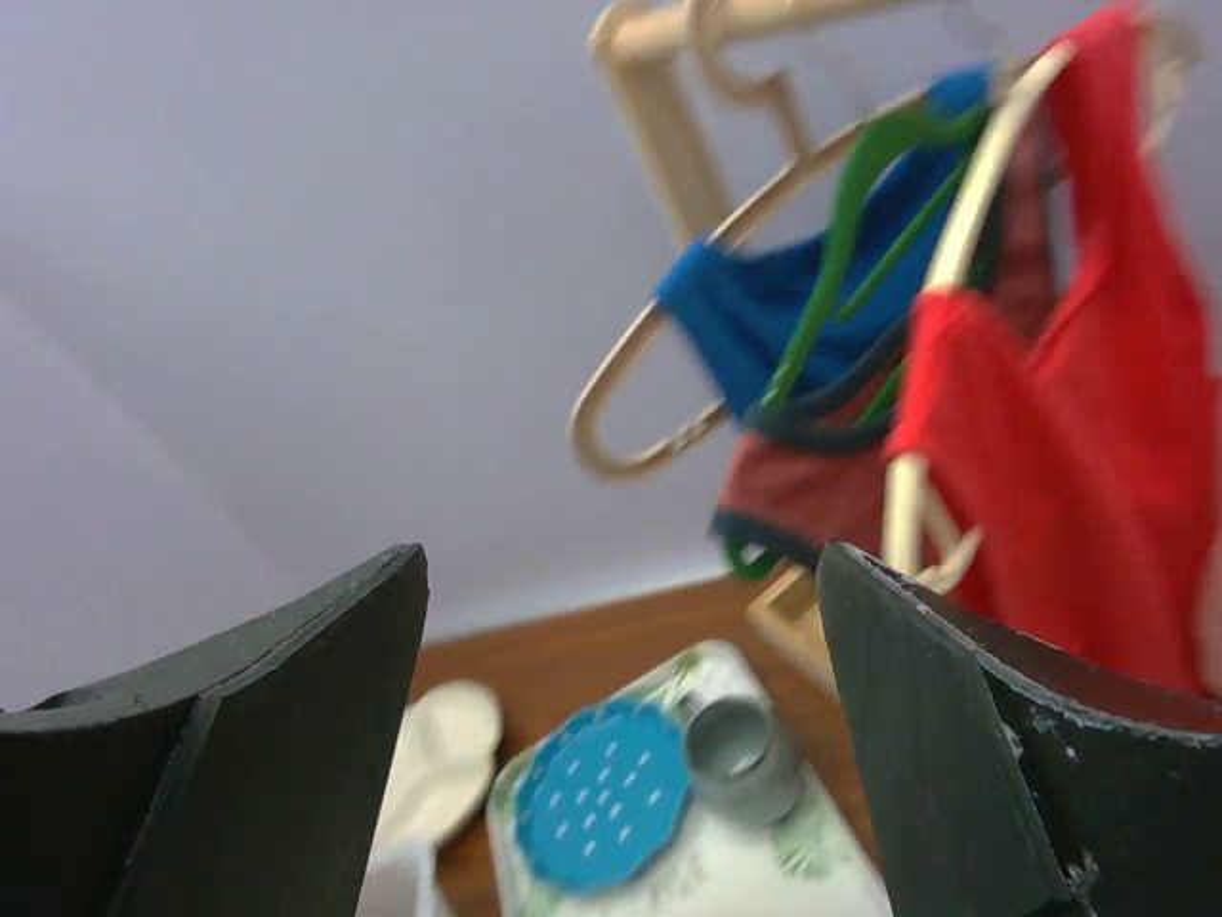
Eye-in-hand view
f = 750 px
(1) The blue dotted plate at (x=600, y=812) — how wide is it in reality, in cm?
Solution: 18.6 centimeters
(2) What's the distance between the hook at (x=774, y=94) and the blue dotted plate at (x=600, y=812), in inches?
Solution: 24.8 inches
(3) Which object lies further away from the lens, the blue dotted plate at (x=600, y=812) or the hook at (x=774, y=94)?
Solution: the blue dotted plate
